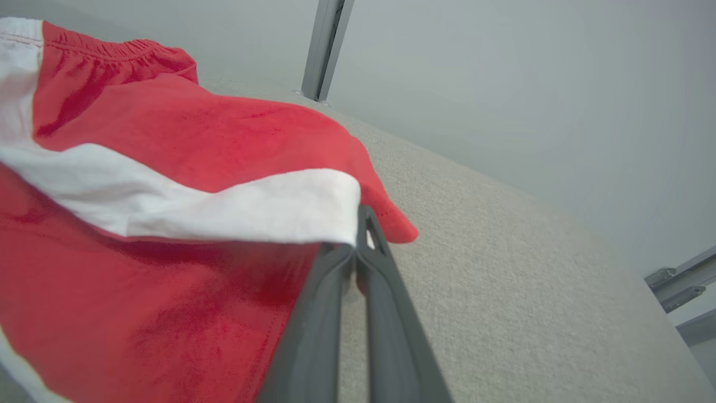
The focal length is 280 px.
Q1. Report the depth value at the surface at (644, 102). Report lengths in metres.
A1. 0.479 metres or so.

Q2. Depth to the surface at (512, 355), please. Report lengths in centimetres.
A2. It's roughly 16.7 centimetres from the lens.

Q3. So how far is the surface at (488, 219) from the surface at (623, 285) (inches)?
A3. Roughly 6.5 inches in a straight line.

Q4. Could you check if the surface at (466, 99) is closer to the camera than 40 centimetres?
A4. No.

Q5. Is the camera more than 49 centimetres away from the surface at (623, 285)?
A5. No.

